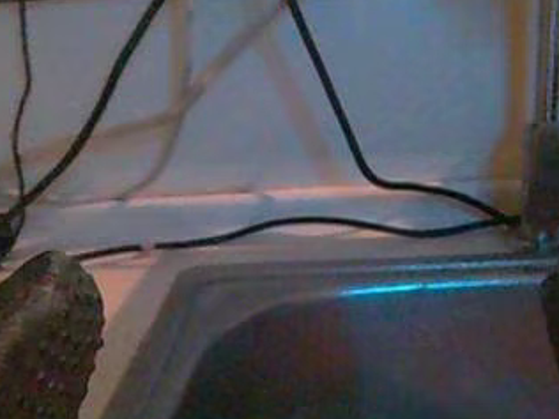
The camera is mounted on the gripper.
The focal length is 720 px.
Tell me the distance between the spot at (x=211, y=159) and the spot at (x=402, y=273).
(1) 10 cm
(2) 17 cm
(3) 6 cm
2
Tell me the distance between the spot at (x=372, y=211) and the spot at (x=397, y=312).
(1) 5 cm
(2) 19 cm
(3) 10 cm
3
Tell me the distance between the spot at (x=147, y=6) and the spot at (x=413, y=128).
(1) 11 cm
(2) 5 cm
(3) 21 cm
3
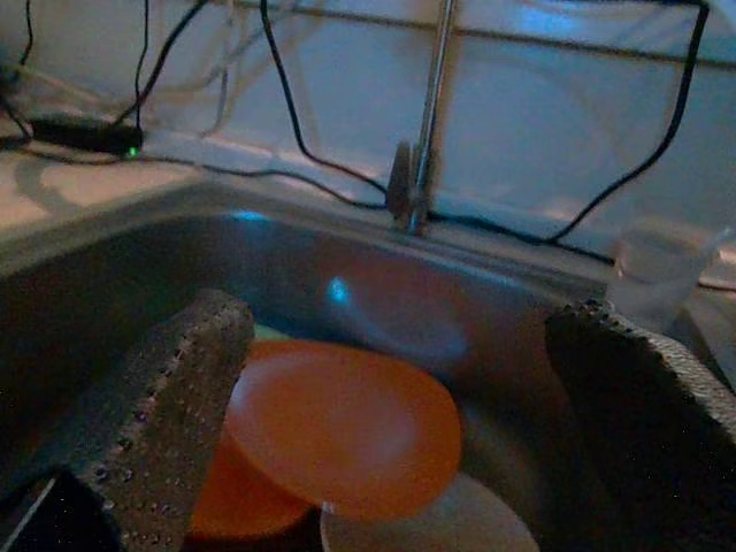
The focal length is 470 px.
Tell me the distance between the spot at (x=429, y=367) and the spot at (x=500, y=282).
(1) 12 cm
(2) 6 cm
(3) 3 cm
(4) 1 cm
1
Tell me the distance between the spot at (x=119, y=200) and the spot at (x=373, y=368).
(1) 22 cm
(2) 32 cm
2
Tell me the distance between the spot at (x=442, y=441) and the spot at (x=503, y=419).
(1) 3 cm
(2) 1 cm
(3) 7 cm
3
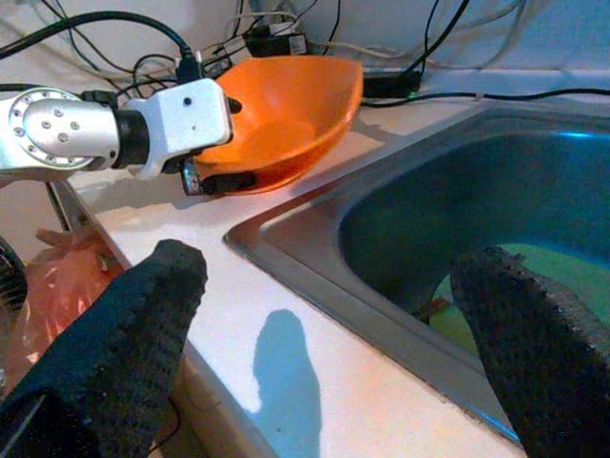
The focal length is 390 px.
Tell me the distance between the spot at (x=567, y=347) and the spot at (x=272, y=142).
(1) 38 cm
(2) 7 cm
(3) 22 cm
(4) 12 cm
1
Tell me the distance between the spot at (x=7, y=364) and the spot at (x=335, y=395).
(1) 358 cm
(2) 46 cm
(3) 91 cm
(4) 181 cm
2
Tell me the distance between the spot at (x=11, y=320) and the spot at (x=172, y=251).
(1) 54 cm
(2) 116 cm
1
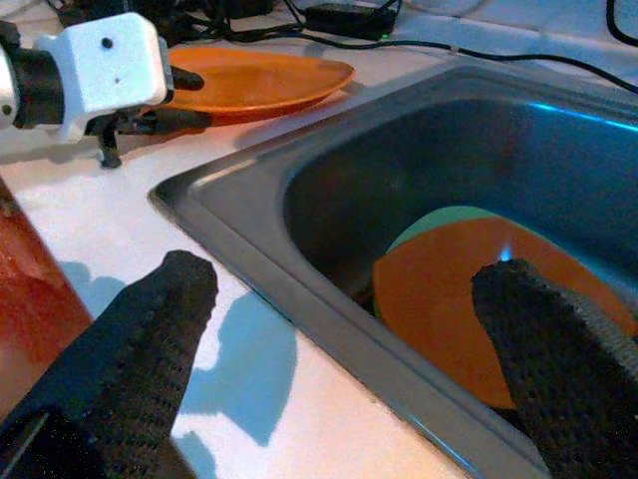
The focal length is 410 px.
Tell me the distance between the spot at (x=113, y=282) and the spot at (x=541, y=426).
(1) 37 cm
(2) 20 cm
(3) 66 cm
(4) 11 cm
2
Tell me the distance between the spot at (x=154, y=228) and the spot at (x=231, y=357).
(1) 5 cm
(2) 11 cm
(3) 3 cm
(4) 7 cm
2
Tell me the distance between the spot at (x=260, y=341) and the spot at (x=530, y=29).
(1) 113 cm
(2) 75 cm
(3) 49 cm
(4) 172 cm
3
